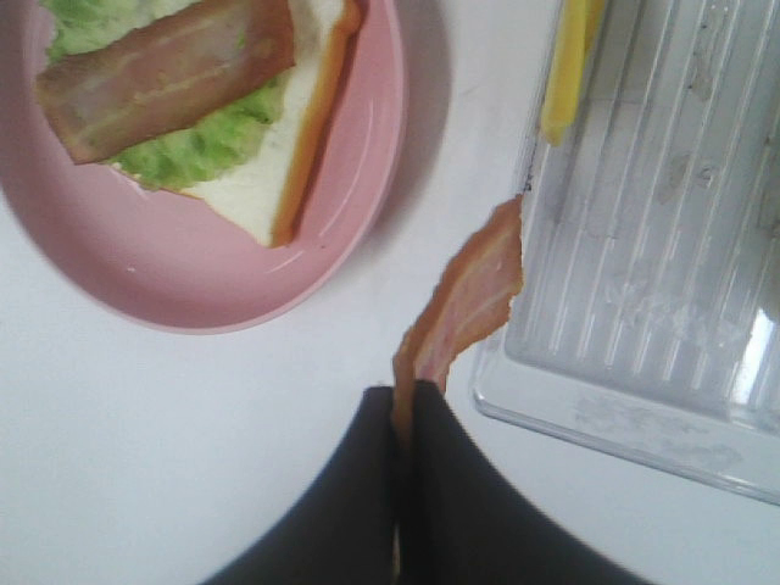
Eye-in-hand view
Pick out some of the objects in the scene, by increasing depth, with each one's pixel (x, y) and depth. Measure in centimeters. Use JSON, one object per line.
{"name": "yellow plastic object", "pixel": [579, 21], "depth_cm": 17.0}
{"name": "clear plastic tray", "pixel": [642, 328], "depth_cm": 24.6}
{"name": "green lettuce leaf", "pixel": [228, 137], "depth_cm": 25.0}
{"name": "white bread slice", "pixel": [263, 195], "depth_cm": 25.4}
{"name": "pink plate", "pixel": [159, 258], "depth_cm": 29.3}

